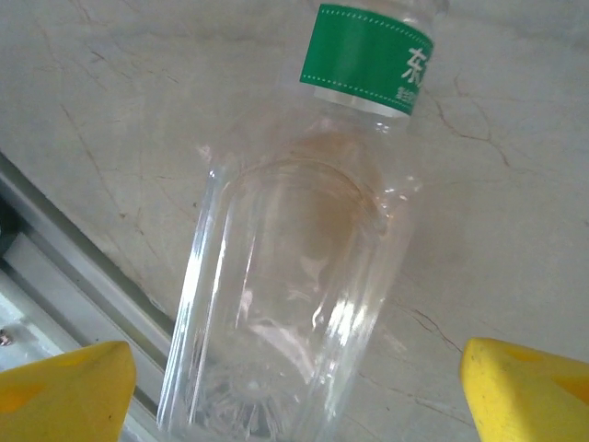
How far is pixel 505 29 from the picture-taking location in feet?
0.372

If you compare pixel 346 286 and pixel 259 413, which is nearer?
pixel 346 286

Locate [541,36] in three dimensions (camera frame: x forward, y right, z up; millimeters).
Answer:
(112, 79, 58)

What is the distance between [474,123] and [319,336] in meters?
0.105

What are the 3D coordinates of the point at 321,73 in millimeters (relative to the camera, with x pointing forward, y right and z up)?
(87, 8, 36)

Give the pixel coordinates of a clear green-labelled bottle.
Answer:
[285,276]

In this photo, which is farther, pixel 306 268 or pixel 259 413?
pixel 259 413

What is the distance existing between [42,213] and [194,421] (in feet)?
0.429

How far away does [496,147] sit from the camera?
124mm

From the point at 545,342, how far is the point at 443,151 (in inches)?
3.37

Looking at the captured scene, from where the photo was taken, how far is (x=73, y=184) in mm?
166

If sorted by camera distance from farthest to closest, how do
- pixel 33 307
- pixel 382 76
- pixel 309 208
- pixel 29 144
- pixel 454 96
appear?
pixel 33 307 > pixel 29 144 > pixel 309 208 > pixel 454 96 > pixel 382 76

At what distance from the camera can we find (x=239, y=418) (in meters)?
0.183

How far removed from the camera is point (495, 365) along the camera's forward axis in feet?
0.258

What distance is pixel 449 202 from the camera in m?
0.132

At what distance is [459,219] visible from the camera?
0.437 ft

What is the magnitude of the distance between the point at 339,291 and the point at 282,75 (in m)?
0.088

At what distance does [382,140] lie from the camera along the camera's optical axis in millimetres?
131
